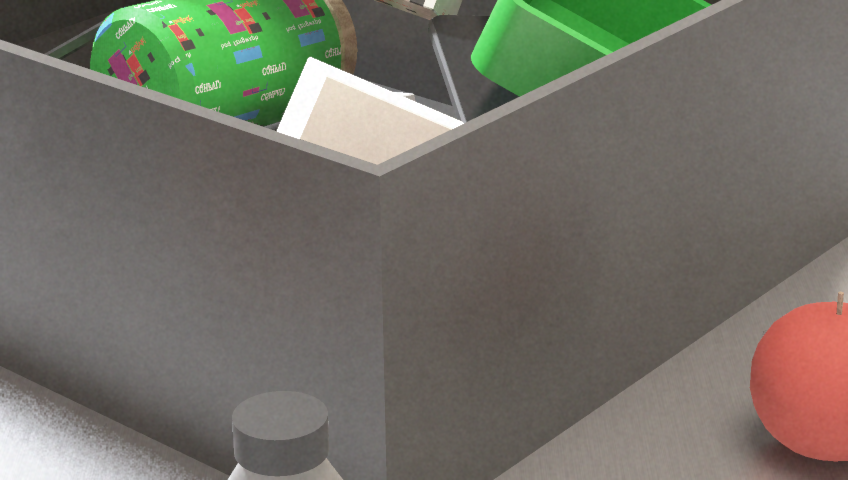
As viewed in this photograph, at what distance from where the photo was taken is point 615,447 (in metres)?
0.895

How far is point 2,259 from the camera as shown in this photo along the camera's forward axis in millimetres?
935

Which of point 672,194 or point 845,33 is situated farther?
point 845,33

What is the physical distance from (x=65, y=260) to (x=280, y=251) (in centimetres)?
14.5

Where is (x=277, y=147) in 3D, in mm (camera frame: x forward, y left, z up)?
(781, 58, 36)

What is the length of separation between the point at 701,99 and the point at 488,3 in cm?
31.0

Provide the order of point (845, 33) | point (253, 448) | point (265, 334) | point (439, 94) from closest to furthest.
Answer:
point (253, 448) → point (265, 334) → point (845, 33) → point (439, 94)

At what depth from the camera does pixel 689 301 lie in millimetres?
967

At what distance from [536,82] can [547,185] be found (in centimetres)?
16.6

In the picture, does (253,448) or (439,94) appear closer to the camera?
(253,448)

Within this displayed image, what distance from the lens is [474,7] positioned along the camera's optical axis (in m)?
1.217

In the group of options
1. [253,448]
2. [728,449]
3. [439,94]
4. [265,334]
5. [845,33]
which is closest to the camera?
[253,448]

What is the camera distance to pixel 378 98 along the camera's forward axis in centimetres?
87.9

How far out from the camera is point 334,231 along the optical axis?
77.6 cm

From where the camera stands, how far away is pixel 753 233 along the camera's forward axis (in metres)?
0.999

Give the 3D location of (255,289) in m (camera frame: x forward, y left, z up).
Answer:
(0.820, 0.069, -0.020)

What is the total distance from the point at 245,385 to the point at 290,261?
75mm

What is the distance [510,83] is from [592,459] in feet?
0.700

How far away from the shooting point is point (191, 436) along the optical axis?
2.905 ft

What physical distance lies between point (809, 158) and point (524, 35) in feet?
0.540

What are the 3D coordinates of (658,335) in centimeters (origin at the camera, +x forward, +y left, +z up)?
(95.2, -11.2, -4.6)

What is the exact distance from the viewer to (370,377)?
0.793 m

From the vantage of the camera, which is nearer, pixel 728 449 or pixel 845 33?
pixel 728 449
